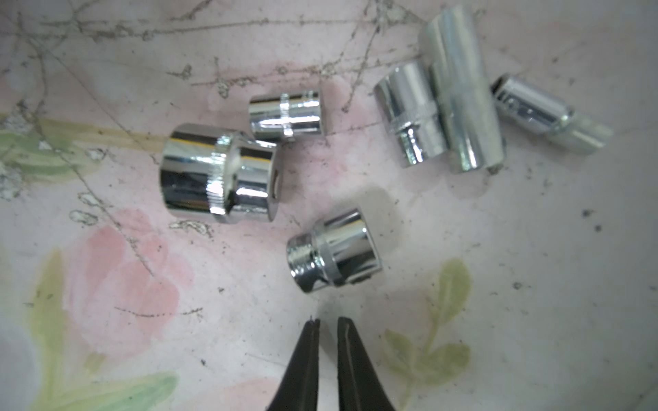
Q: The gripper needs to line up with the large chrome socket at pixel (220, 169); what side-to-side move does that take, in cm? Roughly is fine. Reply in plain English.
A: Lining my fingers up with the large chrome socket at pixel (220, 169) takes a sideways move of 3 cm to the left.
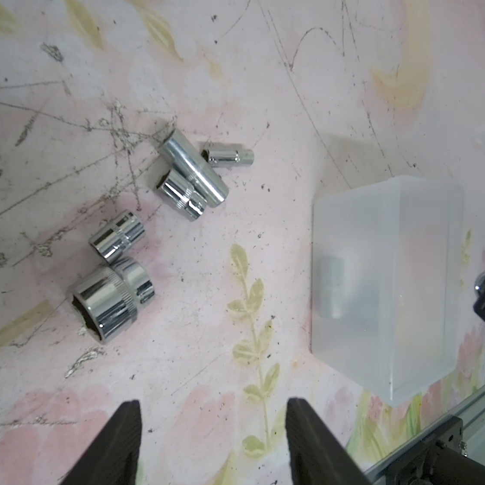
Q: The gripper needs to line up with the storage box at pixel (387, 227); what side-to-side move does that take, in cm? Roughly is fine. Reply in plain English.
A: Lining my fingers up with the storage box at pixel (387, 227) takes a sideways move of 12 cm to the right.
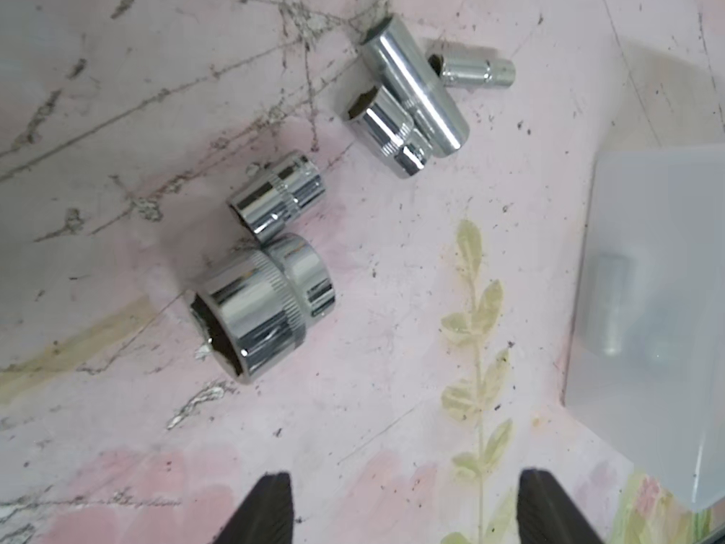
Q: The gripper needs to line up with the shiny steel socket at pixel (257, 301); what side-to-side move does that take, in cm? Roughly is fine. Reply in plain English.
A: Lining my fingers up with the shiny steel socket at pixel (257, 301) takes a sideways move of 4 cm to the left.
